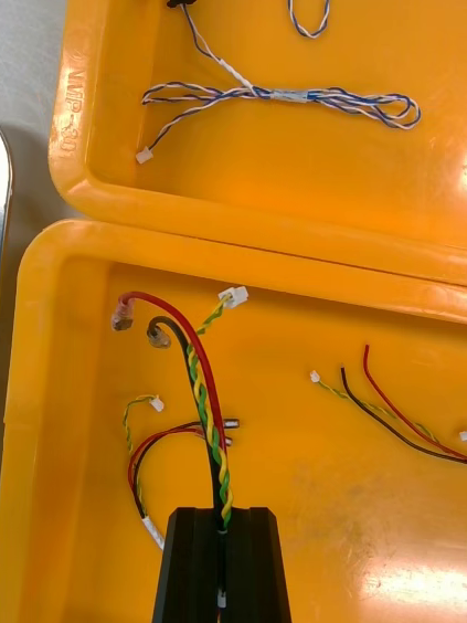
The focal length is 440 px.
[request] Tell me the distance from the viewpoint to pixel [126, 612]. Give it in centimetres.
[reply] 27.6 cm.
[request] Camera distance of pixel [131, 336]? Give it in centimetres.
[reply] 24.8 cm.
[request] Could you check if pixel [83, 208] is closer to the camera than 25 cm? (yes/no)
[reply] Yes.
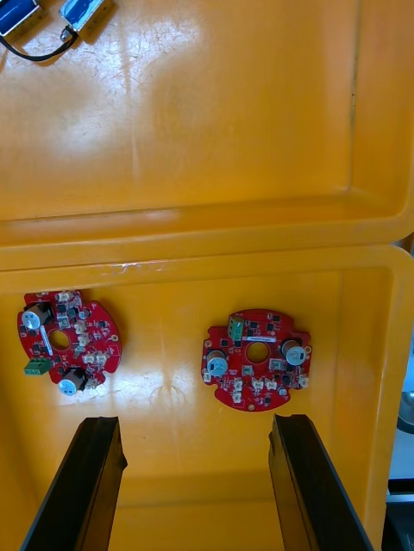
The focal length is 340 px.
[request] Tell me the distance from the viewpoint to pixel [310, 414]. Give it in centimetres.
[reply] 31.2 cm.
[request] Camera distance of pixel [241, 346]? Give it in centimetres.
[reply] 28.1 cm.
[request] Could you check if pixel [381, 127] is closer to the camera than 8 cm? (yes/no)
[reply] No.
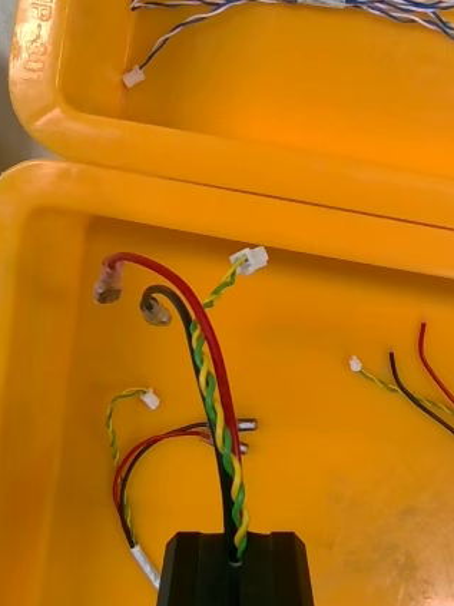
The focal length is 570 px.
[request] Tell me the distance from the viewpoint to pixel [410, 517]. Give it in centimetres.
[reply] 26.1 cm.
[request] Camera distance of pixel [125, 72]? Give it in centimetres.
[reply] 22.7 cm.
[request] Could you check if pixel [380, 480] is closer to the camera than 60 cm? (yes/no)
[reply] Yes.
